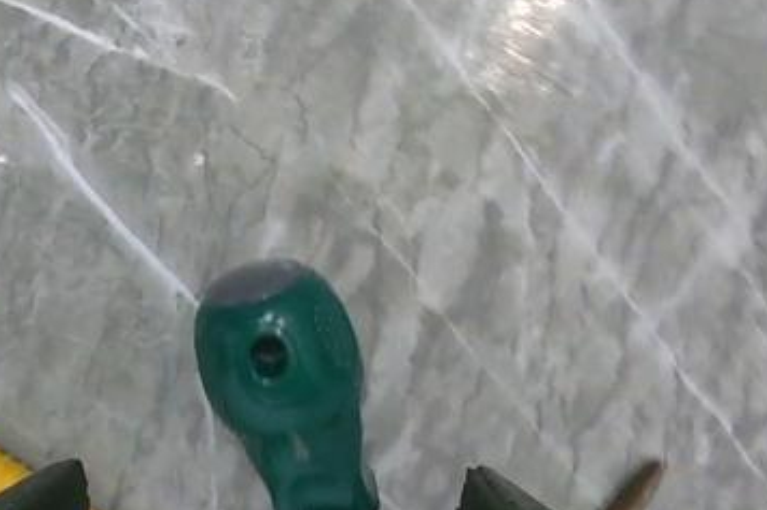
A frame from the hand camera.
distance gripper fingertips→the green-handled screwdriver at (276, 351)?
About 2.9 centimetres.
